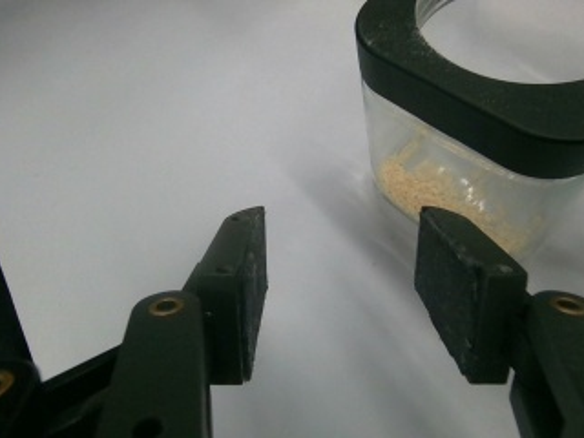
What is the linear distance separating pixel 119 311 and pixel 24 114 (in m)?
0.17

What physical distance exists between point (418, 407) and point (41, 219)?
0.682 feet

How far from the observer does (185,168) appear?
0.21 meters

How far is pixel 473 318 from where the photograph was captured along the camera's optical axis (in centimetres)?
7.2

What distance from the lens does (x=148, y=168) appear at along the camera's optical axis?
21.6 centimetres

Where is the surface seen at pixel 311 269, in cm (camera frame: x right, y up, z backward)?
(0.8, -2.1, -16.7)

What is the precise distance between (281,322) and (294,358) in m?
0.01

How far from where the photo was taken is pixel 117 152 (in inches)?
8.97

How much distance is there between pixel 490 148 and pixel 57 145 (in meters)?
0.24

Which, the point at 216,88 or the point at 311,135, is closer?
the point at 311,135

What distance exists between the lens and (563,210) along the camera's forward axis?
0.15 meters

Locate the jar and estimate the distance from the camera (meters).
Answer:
[473,183], 0.164 meters

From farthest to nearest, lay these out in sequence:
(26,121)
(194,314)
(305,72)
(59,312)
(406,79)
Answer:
(26,121) > (305,72) > (59,312) > (406,79) > (194,314)

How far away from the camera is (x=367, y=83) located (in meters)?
0.11

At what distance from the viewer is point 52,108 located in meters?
0.26

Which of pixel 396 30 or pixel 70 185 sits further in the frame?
pixel 70 185

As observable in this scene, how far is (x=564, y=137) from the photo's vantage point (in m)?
0.08

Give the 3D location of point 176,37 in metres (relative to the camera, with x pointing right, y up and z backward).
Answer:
(-0.076, 0.120, -0.264)
